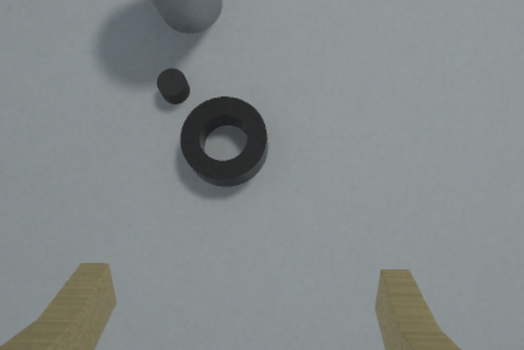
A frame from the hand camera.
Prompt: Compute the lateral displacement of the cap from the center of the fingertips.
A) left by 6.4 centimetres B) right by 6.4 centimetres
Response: A

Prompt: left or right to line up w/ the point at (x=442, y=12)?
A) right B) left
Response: A

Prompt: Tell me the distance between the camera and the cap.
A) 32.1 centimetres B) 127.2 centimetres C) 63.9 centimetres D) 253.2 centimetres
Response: A

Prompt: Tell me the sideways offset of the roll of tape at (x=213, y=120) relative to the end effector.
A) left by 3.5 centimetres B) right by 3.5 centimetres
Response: A

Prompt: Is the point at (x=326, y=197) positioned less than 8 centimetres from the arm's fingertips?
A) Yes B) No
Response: B

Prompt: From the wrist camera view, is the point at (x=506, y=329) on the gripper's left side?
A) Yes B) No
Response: B

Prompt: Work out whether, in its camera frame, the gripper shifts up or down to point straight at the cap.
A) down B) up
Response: B

